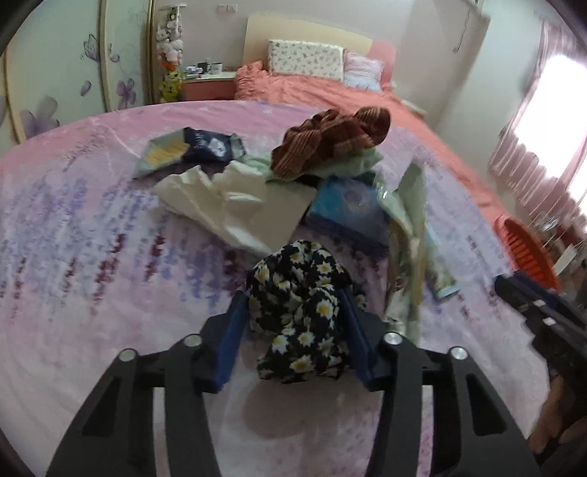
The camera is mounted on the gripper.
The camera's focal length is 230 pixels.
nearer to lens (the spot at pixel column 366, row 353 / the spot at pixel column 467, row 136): the spot at pixel column 366, row 353
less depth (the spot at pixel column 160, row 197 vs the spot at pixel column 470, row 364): the spot at pixel column 470, row 364
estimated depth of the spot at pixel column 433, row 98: 214 centimetres
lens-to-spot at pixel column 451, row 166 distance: 105 centimetres
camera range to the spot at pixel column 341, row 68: 161 centimetres
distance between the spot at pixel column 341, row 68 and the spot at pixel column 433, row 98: 148 centimetres
